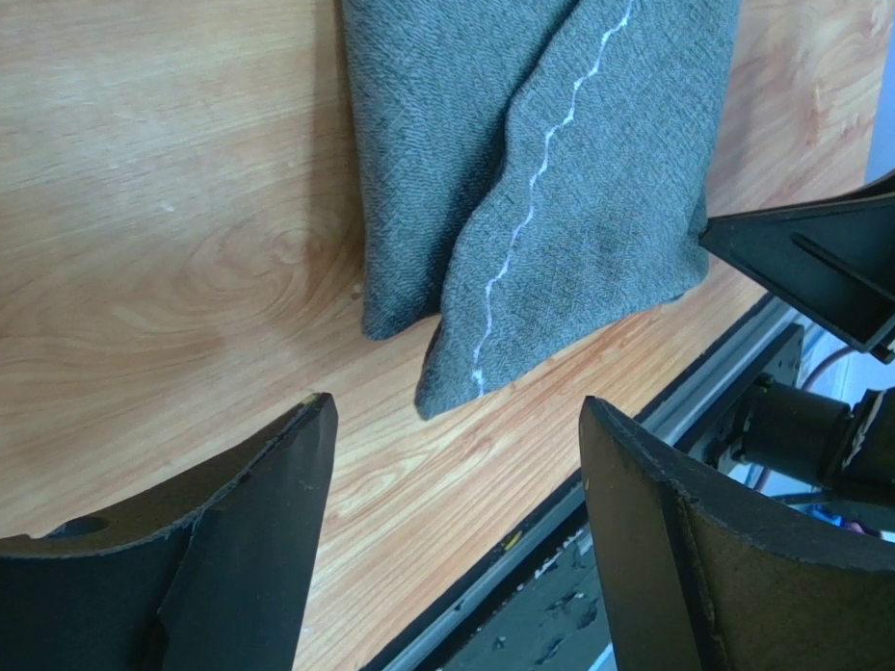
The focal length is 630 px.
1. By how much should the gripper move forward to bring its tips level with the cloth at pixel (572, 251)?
3.8 in
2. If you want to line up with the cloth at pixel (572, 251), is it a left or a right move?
right
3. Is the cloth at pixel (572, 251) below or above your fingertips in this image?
above
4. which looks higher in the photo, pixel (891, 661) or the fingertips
the fingertips
